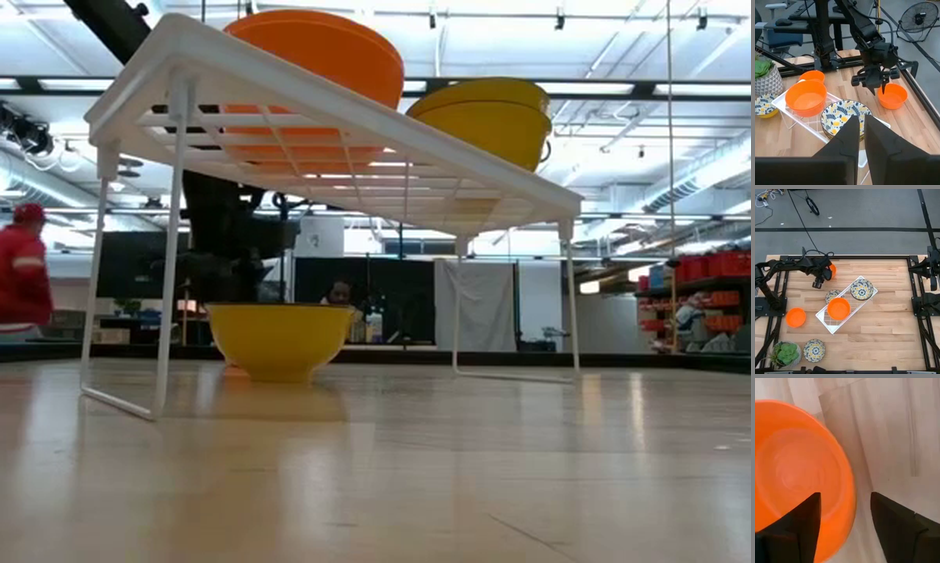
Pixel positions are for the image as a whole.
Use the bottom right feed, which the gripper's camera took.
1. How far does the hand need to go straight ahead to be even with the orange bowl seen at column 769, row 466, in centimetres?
4.7
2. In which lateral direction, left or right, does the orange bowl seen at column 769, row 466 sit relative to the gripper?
left
